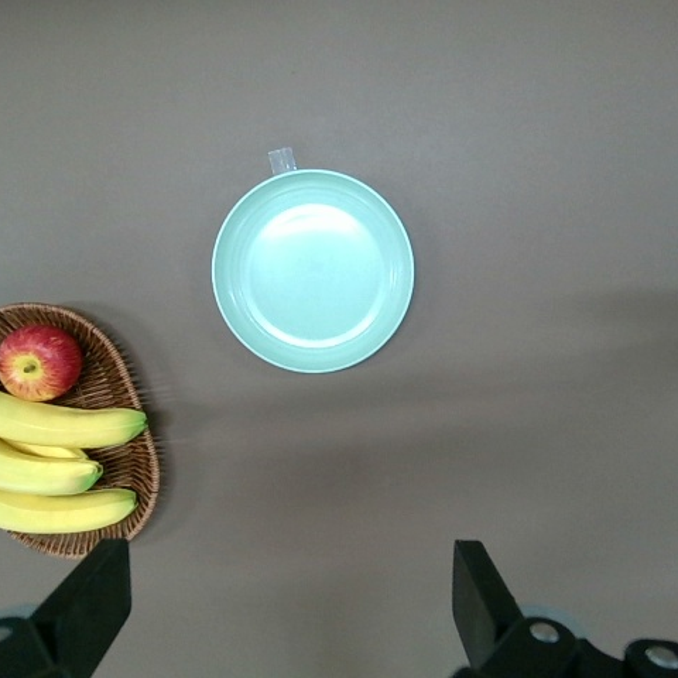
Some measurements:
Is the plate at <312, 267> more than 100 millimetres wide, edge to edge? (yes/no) Yes.
